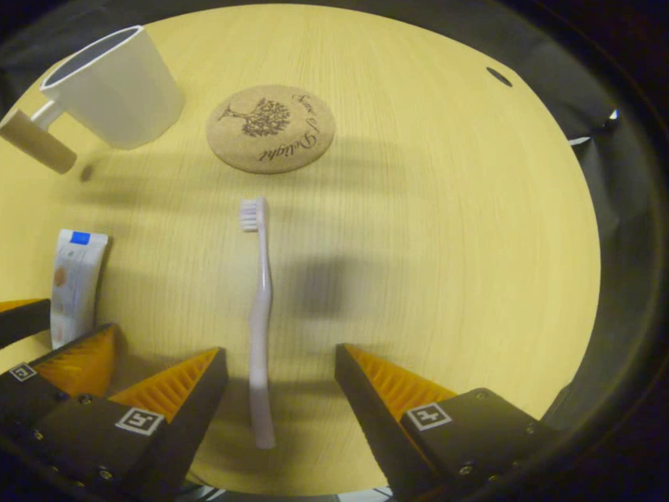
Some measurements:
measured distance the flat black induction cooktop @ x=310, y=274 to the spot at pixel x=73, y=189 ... no flat black induction cooktop visible
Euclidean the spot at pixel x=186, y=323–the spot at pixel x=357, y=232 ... 0.123 metres
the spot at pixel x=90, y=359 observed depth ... 0.074 metres
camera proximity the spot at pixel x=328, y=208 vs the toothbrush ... the toothbrush
